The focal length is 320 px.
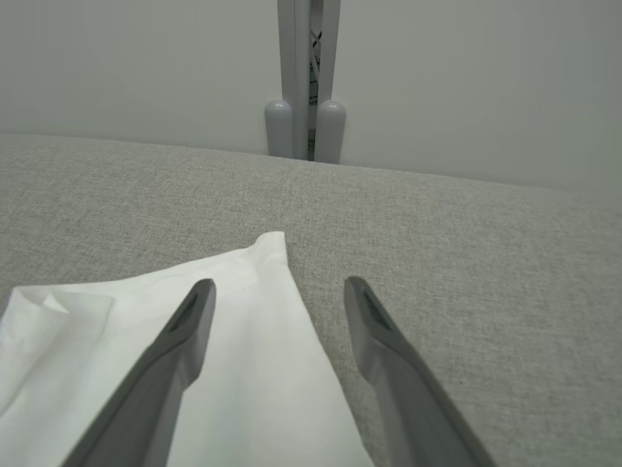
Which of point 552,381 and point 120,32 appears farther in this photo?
point 120,32

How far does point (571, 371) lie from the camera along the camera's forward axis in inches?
6.11

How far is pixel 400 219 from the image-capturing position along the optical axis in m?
0.197

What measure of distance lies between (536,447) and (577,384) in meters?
0.040

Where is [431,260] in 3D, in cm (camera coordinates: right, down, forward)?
(6.6, 1.5, 18.5)

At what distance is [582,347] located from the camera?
164mm

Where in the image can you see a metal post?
(303,78)

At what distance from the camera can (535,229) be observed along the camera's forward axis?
0.205m

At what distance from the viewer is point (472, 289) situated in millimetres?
178

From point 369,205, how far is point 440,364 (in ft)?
0.306

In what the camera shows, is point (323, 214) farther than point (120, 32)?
No

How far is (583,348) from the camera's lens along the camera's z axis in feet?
0.539

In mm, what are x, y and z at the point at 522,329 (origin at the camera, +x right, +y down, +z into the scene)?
(103, 47, 166)

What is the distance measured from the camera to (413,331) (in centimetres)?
15.6

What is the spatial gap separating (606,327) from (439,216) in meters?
0.098

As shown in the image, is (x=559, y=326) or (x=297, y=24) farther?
(x=297, y=24)

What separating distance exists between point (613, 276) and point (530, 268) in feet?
0.169

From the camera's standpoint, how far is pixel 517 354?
0.516 ft
